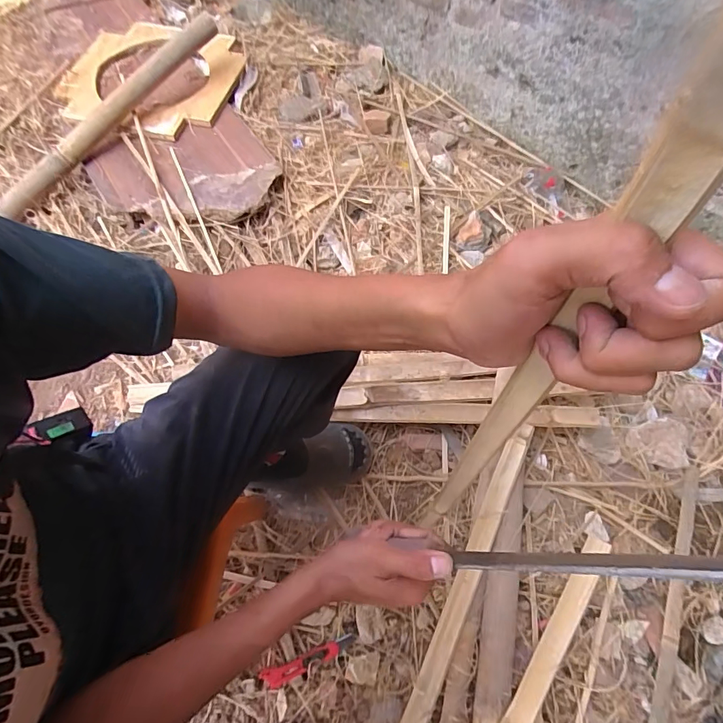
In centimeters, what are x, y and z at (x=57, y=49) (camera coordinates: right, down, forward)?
(-89.2, -91.7, 127.3)

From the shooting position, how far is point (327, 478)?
833 mm

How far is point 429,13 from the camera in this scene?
117.0 cm

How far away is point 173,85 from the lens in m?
1.199

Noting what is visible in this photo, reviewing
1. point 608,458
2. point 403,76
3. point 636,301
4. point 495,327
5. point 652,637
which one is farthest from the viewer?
point 403,76

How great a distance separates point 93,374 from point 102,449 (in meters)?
0.526

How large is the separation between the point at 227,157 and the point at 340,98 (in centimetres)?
40.5

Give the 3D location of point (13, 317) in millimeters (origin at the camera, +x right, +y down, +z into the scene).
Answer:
(-226, -29, 281)

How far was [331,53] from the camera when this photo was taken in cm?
134.5

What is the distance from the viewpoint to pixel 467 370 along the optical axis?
91.5 cm

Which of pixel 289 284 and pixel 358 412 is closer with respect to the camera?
pixel 289 284

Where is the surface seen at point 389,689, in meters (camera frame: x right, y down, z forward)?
(0.048, 0.565, 0.747)

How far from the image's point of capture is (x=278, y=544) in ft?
2.773

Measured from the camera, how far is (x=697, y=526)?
2.875 feet

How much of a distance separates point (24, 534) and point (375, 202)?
0.989 metres

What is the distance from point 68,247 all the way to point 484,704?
852mm

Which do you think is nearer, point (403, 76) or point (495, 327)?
point (495, 327)

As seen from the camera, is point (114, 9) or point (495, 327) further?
point (114, 9)

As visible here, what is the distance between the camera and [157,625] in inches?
18.63

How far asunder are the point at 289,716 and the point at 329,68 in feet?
5.119

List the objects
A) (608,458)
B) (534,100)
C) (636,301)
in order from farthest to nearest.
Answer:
(534,100)
(608,458)
(636,301)

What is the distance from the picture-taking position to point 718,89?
11.5 cm

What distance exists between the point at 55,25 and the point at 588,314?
71.60 inches
